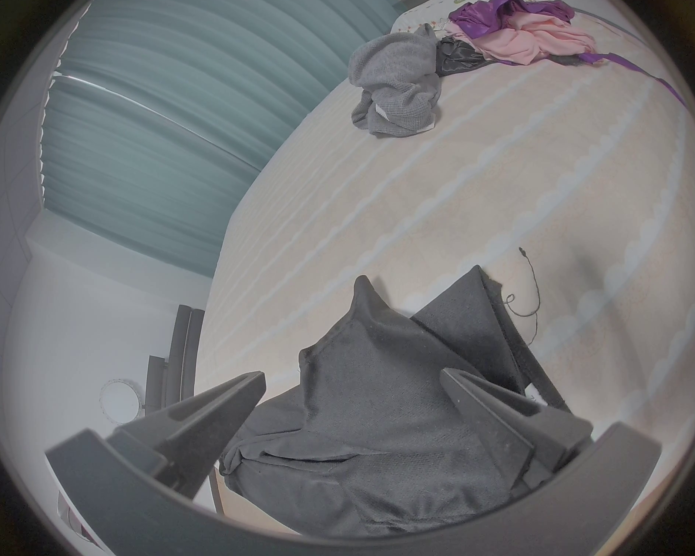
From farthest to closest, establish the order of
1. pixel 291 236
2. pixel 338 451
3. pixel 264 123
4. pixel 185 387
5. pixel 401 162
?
pixel 185 387 > pixel 264 123 > pixel 291 236 > pixel 401 162 > pixel 338 451

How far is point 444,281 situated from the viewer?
146 mm

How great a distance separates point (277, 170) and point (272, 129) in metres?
0.73

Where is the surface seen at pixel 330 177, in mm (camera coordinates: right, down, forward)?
(-33, -189, 336)

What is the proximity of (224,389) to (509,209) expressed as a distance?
0.22m

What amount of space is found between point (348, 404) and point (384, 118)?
0.36 m

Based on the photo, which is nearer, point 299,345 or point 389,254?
point 389,254

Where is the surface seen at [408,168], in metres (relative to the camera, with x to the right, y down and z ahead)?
(0.075, -0.134, 0.209)

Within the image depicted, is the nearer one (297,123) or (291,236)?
(291,236)

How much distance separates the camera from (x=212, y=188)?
133.8 centimetres

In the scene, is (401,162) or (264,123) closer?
(401,162)

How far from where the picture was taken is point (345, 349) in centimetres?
18.1

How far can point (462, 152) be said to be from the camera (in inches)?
6.44

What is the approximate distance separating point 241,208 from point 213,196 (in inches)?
26.07

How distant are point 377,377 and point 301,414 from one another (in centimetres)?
12.2

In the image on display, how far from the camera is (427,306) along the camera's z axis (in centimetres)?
14.2

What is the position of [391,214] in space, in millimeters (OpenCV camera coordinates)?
(49, -71, 206)

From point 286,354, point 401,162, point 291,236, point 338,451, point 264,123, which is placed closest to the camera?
point 338,451

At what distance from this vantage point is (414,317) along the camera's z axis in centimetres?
14.5

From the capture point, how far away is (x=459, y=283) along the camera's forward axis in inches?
5.12

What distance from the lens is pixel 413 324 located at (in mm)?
137

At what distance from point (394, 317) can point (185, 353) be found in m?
2.36

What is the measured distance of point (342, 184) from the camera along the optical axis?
11.69 inches
